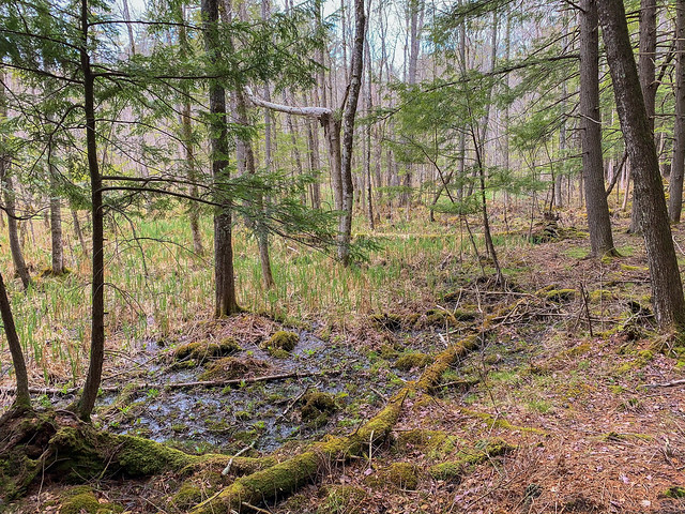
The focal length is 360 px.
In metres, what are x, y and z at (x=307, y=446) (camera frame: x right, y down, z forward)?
(-0.27, 1.46, 2.82)

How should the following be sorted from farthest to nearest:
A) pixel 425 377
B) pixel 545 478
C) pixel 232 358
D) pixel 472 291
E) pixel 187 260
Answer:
pixel 187 260
pixel 472 291
pixel 232 358
pixel 425 377
pixel 545 478

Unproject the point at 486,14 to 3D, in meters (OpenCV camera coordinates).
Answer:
(2.43, -4.09, 6.14)

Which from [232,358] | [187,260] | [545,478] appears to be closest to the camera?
[545,478]

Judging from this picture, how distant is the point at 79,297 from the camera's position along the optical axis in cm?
590

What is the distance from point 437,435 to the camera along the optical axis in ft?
8.87

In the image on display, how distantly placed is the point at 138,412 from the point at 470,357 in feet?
12.1

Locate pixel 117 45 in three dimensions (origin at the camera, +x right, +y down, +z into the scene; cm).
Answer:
(-162, -152, 262)

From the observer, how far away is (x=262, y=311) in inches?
242

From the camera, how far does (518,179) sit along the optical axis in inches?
267

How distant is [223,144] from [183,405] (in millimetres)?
2865

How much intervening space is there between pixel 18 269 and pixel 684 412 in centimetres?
963

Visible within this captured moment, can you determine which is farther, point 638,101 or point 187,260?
point 187,260

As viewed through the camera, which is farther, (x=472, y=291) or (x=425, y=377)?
(x=472, y=291)

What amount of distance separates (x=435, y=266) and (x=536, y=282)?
92.2 inches

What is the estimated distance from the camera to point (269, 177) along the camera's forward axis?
3008 millimetres

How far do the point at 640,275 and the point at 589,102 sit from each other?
318 centimetres

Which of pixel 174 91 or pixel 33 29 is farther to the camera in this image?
pixel 174 91

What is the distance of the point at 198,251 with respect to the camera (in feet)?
29.7

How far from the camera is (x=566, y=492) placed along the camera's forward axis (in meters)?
1.85

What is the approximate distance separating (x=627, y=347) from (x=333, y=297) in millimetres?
4127

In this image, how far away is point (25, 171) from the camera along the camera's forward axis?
11.4 ft

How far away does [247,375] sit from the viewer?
440cm
